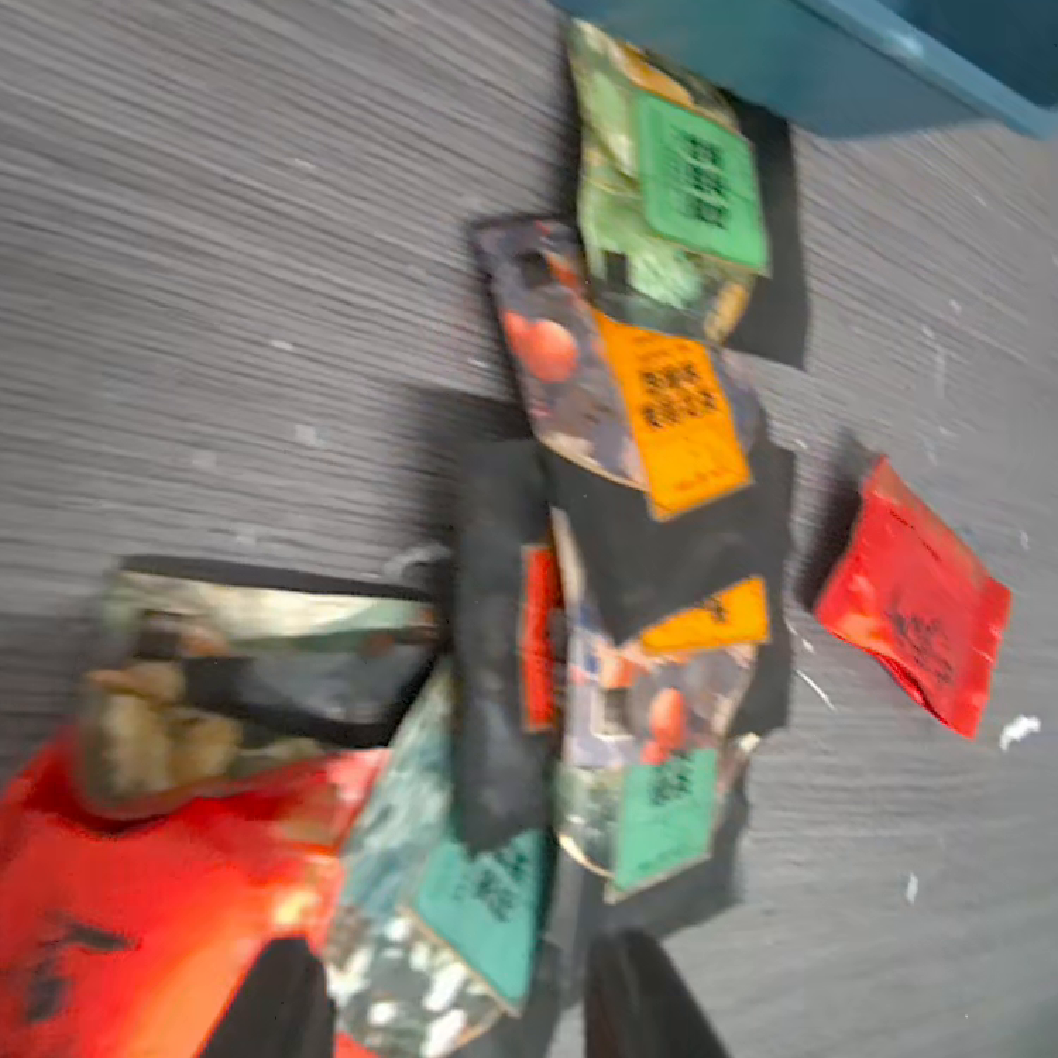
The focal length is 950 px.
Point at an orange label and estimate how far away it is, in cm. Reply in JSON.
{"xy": [676, 402], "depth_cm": 22.3}
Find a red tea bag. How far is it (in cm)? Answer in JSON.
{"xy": [911, 603], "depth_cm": 30.6}
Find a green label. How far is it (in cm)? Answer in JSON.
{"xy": [666, 820], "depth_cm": 21.9}
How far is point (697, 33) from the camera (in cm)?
21.6
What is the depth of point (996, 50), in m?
0.275
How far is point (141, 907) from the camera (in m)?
0.131
